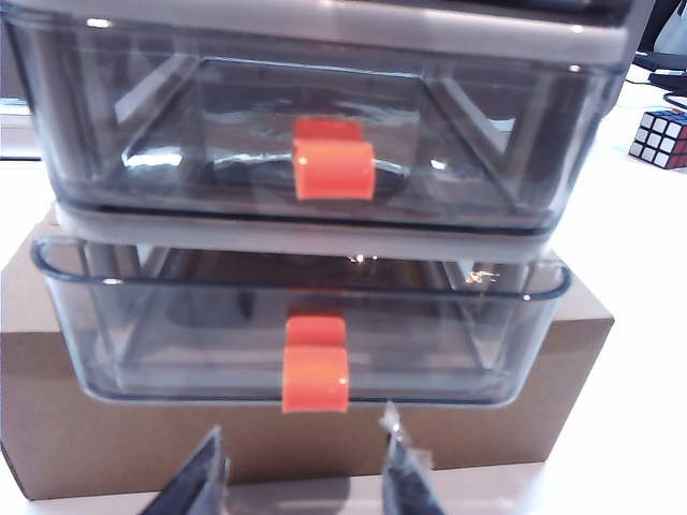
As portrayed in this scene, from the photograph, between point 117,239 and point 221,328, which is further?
point 221,328

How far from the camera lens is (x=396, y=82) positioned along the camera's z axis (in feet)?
0.342

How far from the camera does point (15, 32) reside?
0.092 m

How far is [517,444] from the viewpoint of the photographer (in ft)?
0.771

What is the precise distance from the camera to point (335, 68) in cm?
10.1

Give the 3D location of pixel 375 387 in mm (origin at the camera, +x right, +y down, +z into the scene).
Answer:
(7, 41, 154)

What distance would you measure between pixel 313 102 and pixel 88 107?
46mm

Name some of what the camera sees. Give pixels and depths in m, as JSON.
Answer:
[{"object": "orange-red handle", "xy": [316, 378], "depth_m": 0.123}]

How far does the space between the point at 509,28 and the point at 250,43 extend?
0.164ft

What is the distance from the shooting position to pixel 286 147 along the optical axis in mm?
107

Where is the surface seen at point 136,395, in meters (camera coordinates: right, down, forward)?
(-0.065, 0.041, 0.147)

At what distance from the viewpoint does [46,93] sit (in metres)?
0.097

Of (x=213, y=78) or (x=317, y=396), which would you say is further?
(x=317, y=396)

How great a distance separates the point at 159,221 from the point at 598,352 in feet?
0.601

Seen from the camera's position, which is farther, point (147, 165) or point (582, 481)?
point (582, 481)

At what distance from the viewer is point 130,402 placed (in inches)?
5.81

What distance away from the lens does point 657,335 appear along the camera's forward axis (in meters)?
0.348

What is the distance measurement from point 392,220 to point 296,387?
4.8 cm
